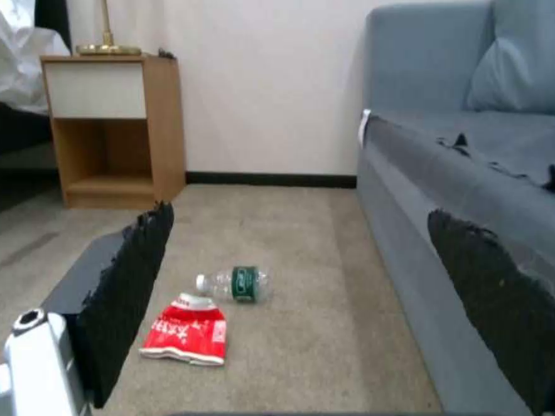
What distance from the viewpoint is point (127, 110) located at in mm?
1137

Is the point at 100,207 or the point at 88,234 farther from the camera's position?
the point at 100,207

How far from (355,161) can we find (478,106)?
0.507 metres

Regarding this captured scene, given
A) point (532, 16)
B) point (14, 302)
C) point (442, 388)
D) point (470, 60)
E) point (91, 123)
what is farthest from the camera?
point (91, 123)

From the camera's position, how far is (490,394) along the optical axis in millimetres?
340

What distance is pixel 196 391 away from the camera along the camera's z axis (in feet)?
1.759

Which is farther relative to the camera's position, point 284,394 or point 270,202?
point 270,202

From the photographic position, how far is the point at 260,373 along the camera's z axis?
57.3cm

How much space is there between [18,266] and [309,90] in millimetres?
1165

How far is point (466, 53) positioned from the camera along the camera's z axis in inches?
44.80

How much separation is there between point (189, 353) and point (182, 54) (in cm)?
114.4

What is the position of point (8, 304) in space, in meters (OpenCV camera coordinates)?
(-0.652, 0.175, 0.726)

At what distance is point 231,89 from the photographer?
142.6cm

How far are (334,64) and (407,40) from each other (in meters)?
0.306

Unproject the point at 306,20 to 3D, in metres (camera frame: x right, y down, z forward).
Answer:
(0.123, -0.611, 1.336)

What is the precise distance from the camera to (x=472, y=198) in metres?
0.391

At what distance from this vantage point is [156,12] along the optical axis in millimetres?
1383

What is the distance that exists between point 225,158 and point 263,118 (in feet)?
0.774

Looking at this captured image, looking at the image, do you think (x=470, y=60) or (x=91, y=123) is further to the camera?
(x=91, y=123)

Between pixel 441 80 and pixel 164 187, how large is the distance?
1140 mm

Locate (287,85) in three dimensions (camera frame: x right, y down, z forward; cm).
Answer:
(4.4, -42.0, 140.0)

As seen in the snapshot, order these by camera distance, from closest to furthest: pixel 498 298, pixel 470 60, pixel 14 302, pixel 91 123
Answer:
pixel 498 298 < pixel 14 302 < pixel 470 60 < pixel 91 123

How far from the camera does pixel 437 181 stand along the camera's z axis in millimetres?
490
